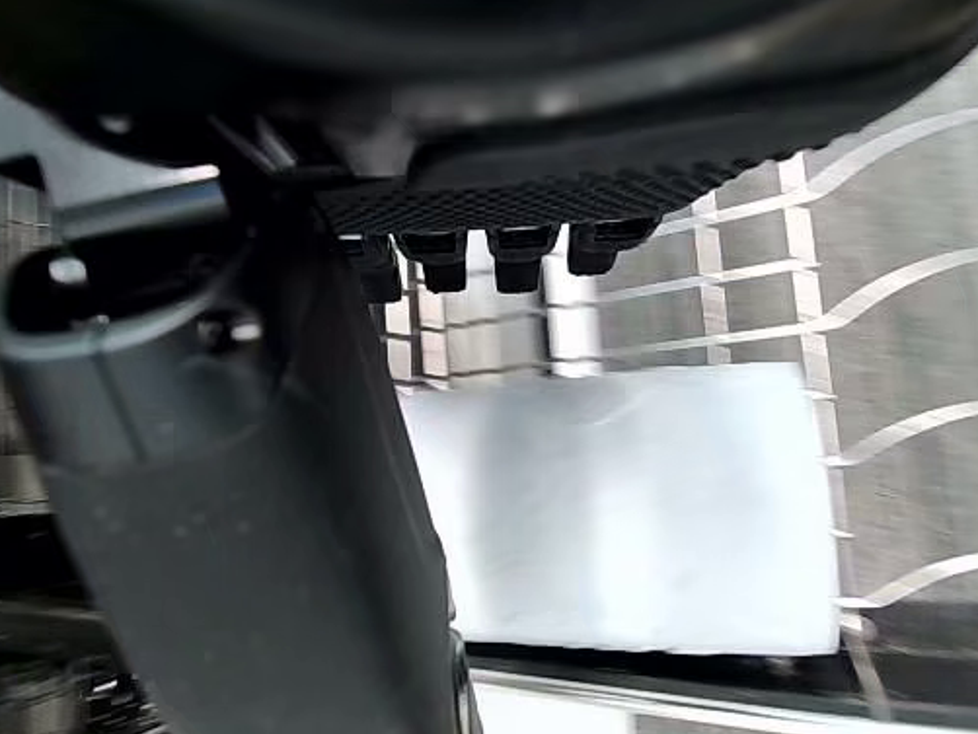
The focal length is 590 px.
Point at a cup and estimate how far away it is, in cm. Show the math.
Location: (630, 509)
Endpoints: (610, 372), (631, 651)
Size in pixels = sqrt((631 - 610)^2 + (651 - 372)^2) = 280 px
Physical size: about 7.3 cm
Distance = focal length * physical size / size in pixels = 590 * 7.3 / 280 = 15.4 cm
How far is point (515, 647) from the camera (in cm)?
16.3
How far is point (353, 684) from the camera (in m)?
0.066
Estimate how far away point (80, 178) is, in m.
0.047
